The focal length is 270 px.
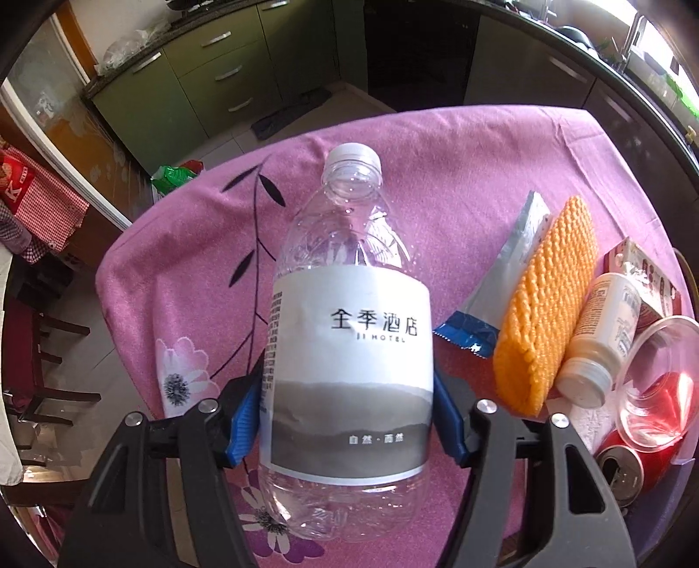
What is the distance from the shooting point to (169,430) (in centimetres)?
6.3

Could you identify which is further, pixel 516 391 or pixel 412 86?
pixel 412 86

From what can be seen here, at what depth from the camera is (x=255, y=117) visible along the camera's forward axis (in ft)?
4.002

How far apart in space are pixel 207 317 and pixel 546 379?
0.200m

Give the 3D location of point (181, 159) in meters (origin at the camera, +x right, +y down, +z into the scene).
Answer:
(-0.904, -0.702, 1.151)

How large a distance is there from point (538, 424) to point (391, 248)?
0.082m

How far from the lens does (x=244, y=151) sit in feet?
3.877

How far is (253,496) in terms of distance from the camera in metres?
0.118

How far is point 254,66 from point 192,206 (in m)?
1.357

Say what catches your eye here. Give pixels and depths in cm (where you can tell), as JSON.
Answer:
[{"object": "clear plastic water bottle", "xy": [349, 331]}, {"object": "orange sponge", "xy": [545, 306], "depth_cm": 9.9}, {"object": "purple tablecloth", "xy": [183, 271], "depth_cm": 16.9}, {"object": "red-white carton", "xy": [642, 275]}, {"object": "small white bottle", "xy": [602, 336]}, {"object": "clear plastic cup", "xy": [659, 384]}]

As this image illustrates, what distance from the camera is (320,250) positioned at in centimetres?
9.1

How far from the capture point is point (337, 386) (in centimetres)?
7.0

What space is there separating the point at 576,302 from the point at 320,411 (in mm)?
152

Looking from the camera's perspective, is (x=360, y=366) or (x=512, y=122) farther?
(x=512, y=122)

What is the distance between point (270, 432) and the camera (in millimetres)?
72

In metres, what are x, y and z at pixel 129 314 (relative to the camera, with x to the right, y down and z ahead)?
(-0.172, 0.021, 0.162)

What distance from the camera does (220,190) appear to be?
16.4 centimetres

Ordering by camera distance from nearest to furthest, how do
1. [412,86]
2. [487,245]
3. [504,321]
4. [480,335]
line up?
[504,321] → [480,335] → [487,245] → [412,86]
